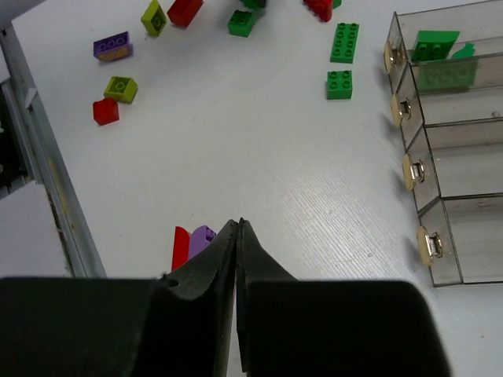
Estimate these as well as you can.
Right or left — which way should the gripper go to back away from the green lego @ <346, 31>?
Left
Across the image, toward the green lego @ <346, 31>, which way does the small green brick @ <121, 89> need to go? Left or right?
Right
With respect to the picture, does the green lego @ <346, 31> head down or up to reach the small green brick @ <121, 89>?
Down
